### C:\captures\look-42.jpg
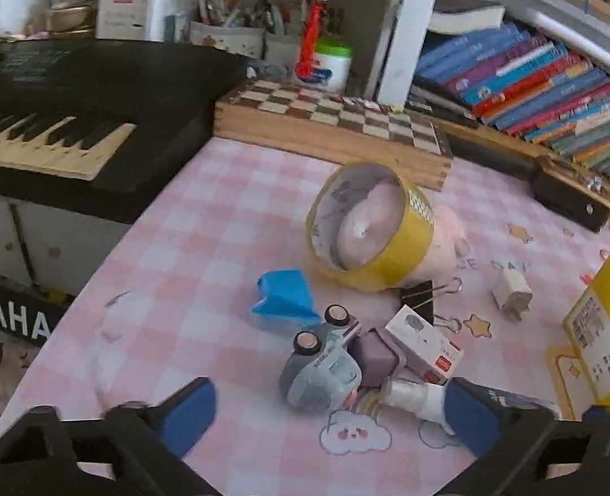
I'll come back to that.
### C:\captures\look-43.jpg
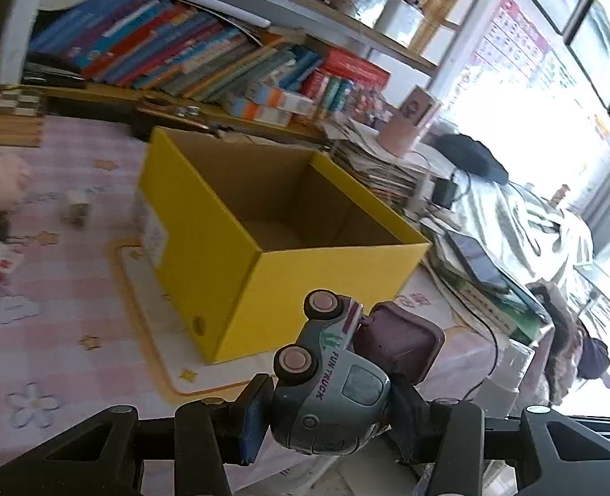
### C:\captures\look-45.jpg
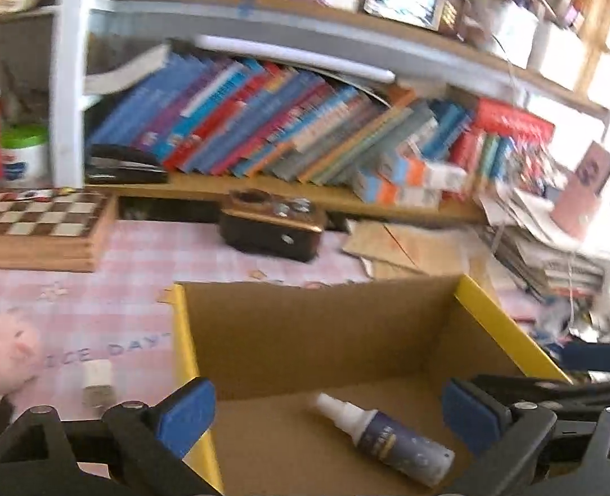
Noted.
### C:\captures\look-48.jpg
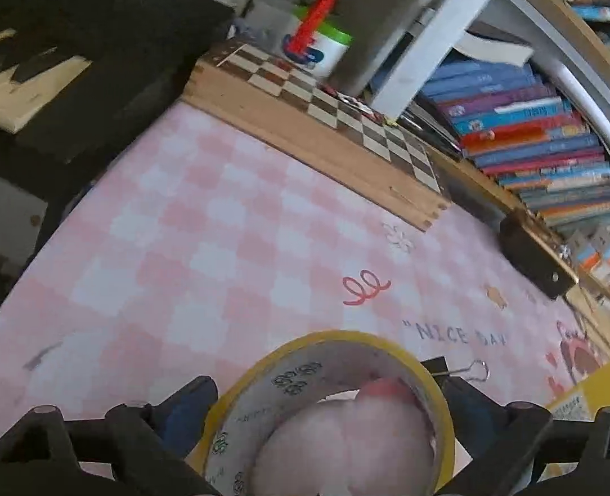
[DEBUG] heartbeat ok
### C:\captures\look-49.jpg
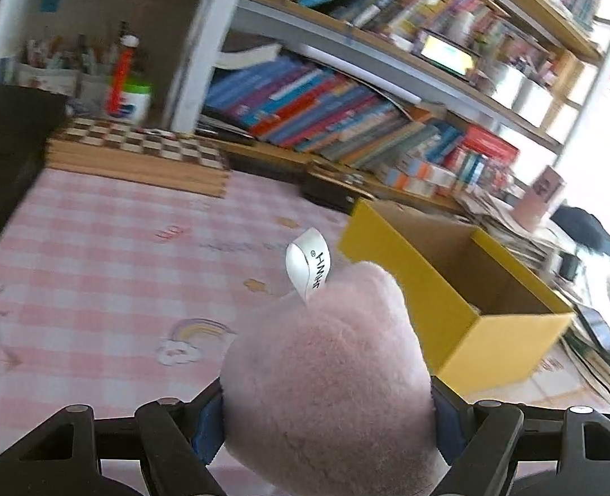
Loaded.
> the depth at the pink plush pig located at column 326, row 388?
110 millimeters
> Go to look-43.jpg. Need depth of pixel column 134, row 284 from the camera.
366 millimeters
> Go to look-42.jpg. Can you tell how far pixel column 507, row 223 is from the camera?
459 millimeters
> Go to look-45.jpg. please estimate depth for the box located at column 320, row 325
305 millimeters
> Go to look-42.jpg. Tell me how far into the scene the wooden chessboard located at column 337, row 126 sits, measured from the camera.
460 millimeters
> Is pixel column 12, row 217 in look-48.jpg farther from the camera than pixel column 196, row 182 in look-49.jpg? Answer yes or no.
yes
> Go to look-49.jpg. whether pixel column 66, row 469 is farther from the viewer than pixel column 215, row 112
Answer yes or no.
no
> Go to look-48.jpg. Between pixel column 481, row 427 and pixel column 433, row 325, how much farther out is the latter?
218 millimeters
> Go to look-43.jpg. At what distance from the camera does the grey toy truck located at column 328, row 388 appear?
120 millimeters
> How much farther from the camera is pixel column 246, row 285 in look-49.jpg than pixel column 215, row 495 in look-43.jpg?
395 millimeters
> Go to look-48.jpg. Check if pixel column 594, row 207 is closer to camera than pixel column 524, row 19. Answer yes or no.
no
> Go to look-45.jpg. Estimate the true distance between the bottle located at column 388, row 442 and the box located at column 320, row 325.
99 millimeters
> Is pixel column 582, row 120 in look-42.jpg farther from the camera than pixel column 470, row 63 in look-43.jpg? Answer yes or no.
no
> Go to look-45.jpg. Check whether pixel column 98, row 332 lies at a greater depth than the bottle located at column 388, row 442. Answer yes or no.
yes
